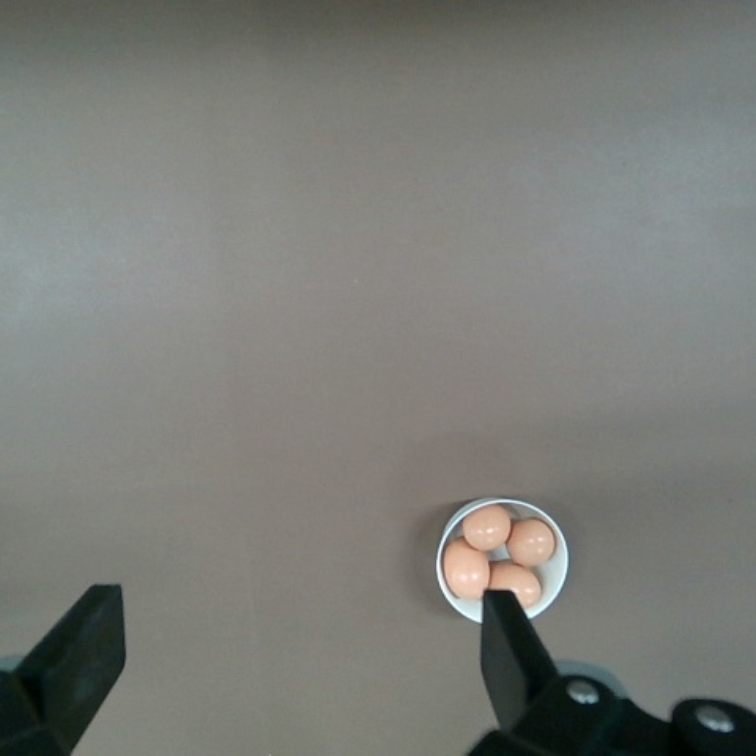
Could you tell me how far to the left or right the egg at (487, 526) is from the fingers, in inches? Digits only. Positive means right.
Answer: 5.4
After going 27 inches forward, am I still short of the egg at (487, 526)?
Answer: Nope.
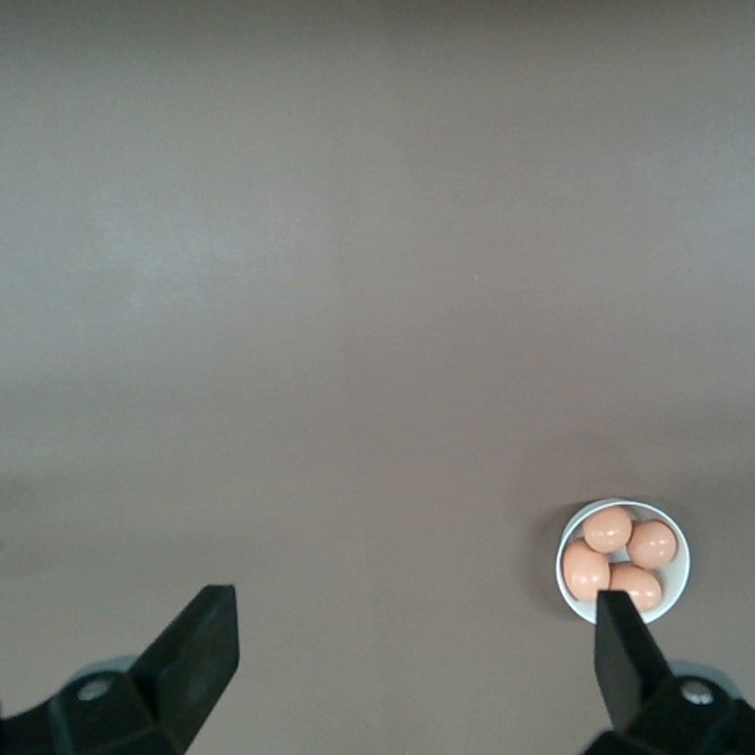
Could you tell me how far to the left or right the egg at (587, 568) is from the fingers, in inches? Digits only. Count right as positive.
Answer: 4.9
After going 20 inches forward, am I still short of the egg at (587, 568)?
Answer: Nope.
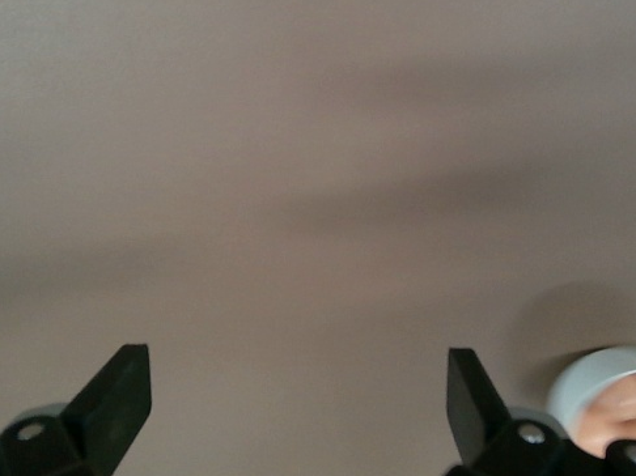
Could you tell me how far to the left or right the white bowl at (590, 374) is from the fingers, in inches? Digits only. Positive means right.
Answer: 8.8
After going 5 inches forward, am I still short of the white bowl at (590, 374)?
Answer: Yep.
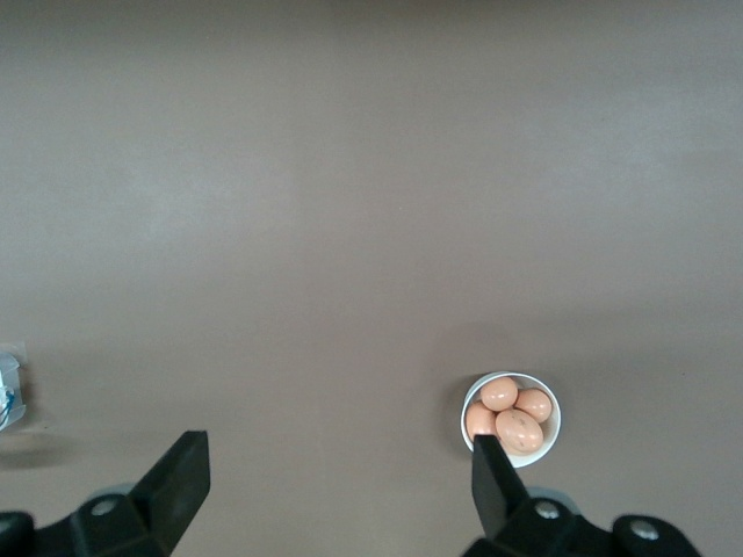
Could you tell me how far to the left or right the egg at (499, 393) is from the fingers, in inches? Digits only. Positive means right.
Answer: 6.4
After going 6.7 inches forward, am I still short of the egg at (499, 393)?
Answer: Yep.
